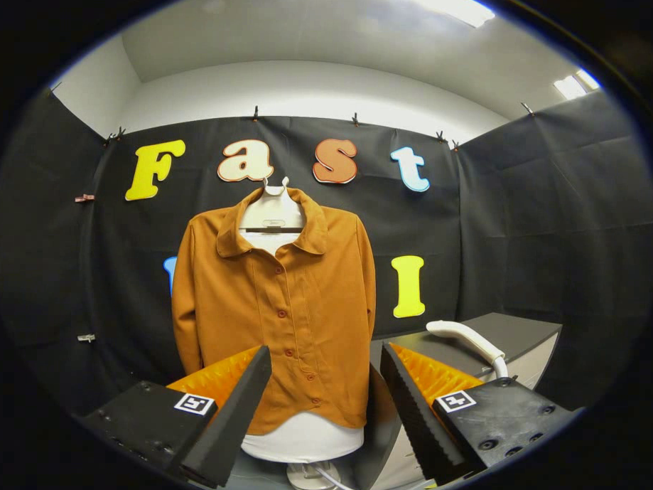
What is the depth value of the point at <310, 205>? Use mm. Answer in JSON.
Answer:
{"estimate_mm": 493}
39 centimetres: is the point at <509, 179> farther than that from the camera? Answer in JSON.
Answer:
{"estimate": true}
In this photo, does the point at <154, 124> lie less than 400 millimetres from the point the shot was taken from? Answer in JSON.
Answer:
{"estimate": false}
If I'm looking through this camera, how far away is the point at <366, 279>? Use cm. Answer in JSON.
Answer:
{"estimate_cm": 49.0}
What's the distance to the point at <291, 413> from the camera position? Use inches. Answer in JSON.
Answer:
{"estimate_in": 13.9}
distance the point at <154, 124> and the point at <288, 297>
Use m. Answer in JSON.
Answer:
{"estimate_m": 1.262}
